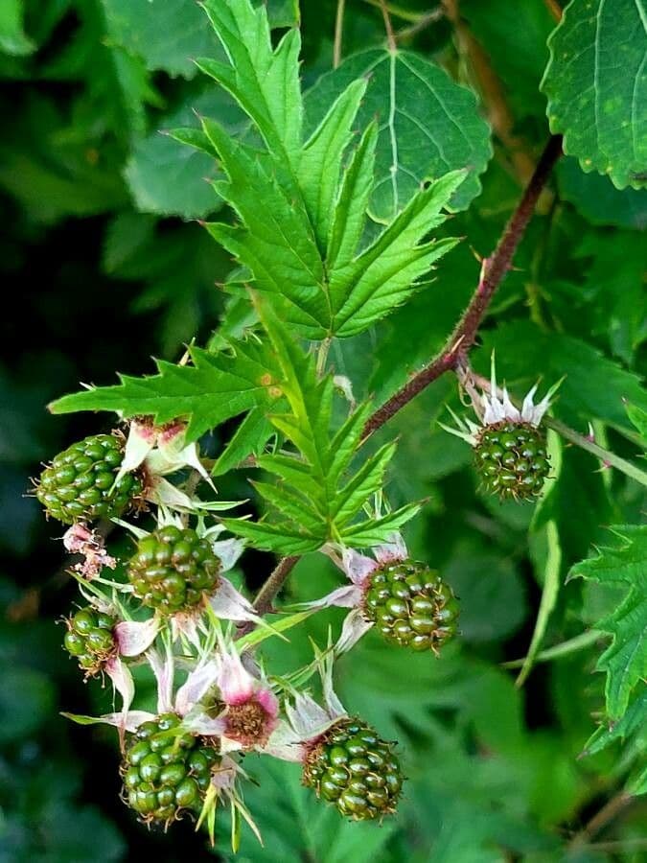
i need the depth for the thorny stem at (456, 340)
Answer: About 24 cm from the camera.
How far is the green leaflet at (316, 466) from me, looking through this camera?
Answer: About 20 cm.
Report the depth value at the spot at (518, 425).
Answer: Around 22 cm.
